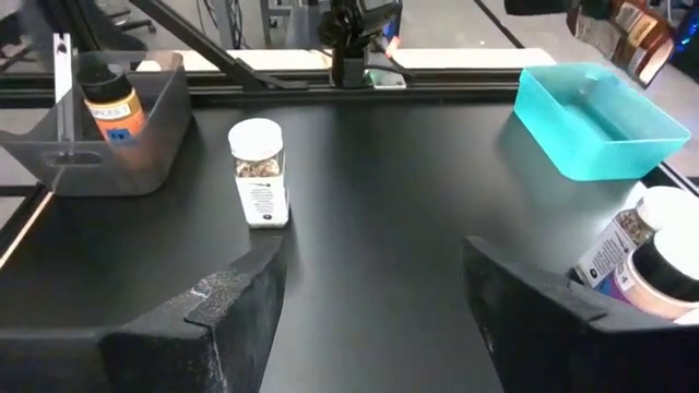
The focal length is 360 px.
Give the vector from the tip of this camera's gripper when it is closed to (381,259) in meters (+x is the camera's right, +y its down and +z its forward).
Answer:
(0.022, 0.046, 0.237)

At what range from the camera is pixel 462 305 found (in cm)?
31.6

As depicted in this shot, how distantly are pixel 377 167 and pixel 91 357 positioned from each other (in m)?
0.415

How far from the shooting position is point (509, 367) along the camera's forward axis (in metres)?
0.088

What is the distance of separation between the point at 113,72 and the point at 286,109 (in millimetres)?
224

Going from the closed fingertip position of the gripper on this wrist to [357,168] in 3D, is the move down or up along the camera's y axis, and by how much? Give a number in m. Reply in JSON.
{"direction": "up", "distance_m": 0.048}

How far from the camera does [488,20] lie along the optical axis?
3.046m

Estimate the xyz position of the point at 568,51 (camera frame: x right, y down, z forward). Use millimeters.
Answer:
(1641, -1050, 2621)

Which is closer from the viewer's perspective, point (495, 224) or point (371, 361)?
point (371, 361)

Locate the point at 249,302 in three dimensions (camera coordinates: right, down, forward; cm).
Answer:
(-2.0, 2.2, 7.2)

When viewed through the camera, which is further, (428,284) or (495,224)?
(495,224)

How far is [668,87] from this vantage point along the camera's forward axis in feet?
7.395

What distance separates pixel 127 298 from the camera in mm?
310

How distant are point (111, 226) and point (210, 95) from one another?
23.8cm

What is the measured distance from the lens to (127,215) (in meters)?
0.377

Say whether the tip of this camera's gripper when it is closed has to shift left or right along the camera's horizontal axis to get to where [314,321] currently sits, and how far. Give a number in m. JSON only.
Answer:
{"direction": "left", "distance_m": 0.039}

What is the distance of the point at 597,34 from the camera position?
0.348 metres

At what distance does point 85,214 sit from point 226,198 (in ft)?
0.480

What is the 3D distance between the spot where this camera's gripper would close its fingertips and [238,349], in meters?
0.053

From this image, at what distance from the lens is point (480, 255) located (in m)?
0.100

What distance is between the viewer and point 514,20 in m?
3.057

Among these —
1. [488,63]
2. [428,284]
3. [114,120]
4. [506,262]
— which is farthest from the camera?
[488,63]

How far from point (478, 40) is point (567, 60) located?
636 mm

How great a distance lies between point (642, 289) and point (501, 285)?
0.223 m

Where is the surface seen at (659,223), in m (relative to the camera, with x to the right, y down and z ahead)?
(0.224, 0.022, 0.253)

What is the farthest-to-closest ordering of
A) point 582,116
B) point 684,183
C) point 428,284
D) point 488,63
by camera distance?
1. point 488,63
2. point 582,116
3. point 684,183
4. point 428,284

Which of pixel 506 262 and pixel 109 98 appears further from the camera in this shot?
pixel 109 98
